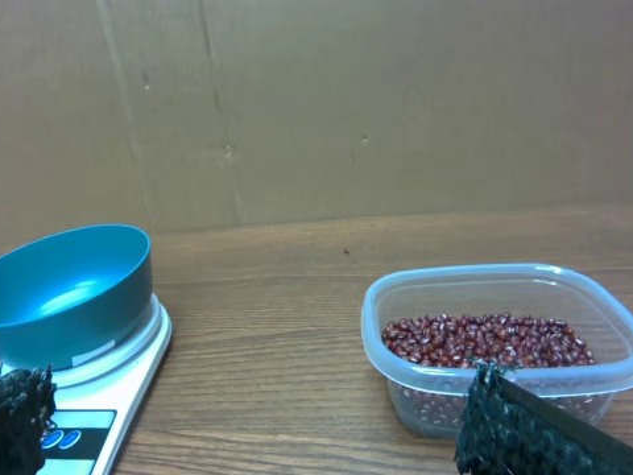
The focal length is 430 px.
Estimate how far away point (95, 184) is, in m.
0.67
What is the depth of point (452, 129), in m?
0.55
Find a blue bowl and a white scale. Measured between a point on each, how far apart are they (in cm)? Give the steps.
Blue bowl: at (34, 294), depth ≈ 42.9 cm
White scale: at (102, 387), depth ≈ 34.2 cm
Gap in the image plane ≈ 11.8 cm
Depth gap = 42.9 - 34.2 = 8.7 cm
Distance = sqrt(gap in the image plane^2 + depth gap^2) = sqrt(11.8^2 + 8.7^2) = 14.7 cm
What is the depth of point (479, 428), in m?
0.09
